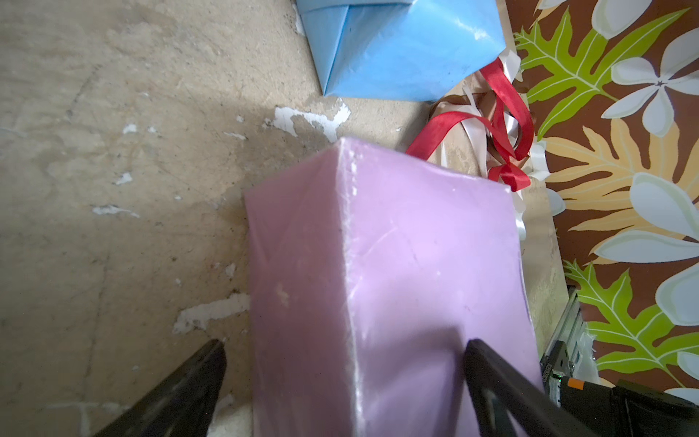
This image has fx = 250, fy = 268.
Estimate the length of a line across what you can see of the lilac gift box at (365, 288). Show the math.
True size ≈ 14.2 cm
Edges: (250, 293), (522, 282)
Apparent size = √((522 − 250)² + (293 − 282)²) = 272 px
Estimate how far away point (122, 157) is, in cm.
9.8
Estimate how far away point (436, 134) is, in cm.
20.4
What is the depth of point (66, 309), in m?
0.084
